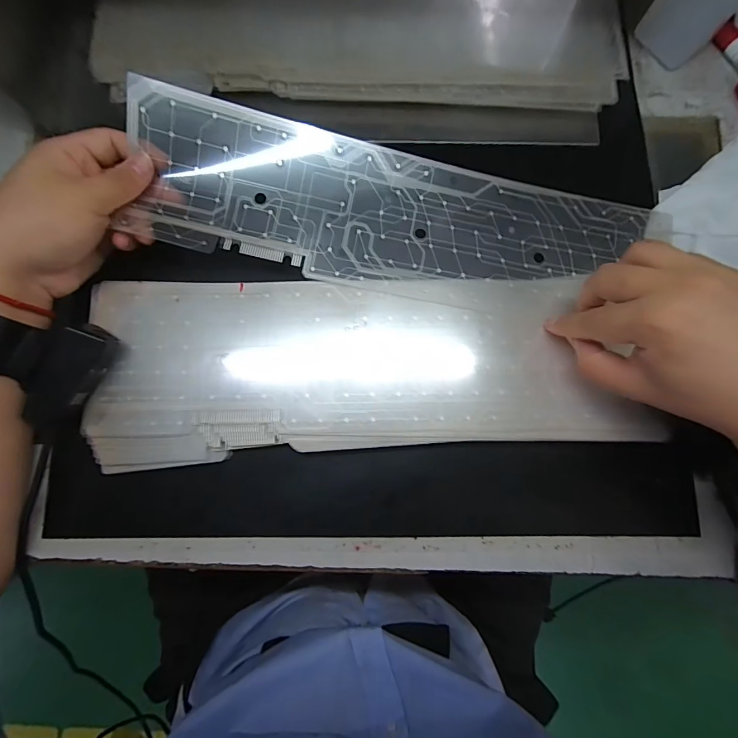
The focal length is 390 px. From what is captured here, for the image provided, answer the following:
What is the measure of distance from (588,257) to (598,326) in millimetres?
93

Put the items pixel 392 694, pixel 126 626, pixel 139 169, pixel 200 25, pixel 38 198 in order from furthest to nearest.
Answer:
pixel 126 626 → pixel 200 25 → pixel 392 694 → pixel 139 169 → pixel 38 198

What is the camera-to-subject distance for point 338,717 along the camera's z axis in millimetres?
302

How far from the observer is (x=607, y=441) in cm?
28.0

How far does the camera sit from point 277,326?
286 mm

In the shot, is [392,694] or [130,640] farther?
[130,640]

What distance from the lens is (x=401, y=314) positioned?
287mm

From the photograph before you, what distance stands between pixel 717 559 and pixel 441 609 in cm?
27.6

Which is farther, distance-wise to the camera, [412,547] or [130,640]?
[130,640]

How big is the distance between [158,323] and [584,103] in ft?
1.282

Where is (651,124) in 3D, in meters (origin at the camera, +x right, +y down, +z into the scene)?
(0.251, -0.217, 0.343)

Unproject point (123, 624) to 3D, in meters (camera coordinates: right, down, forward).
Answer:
(-0.358, 0.372, 0.563)

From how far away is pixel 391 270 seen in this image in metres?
0.293

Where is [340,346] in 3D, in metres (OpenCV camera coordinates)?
(-0.021, -0.016, 0.283)

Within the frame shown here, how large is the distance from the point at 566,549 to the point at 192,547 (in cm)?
27.4

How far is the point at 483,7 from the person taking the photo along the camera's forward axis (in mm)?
349

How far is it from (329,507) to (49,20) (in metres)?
0.487

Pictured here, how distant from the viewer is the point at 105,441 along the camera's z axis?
27.5cm

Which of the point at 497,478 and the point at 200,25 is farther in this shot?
the point at 200,25

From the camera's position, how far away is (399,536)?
28.1 cm

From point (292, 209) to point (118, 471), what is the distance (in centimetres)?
23.1

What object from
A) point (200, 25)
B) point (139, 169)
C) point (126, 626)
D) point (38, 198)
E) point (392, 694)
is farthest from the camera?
point (126, 626)

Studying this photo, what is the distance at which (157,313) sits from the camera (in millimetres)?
287
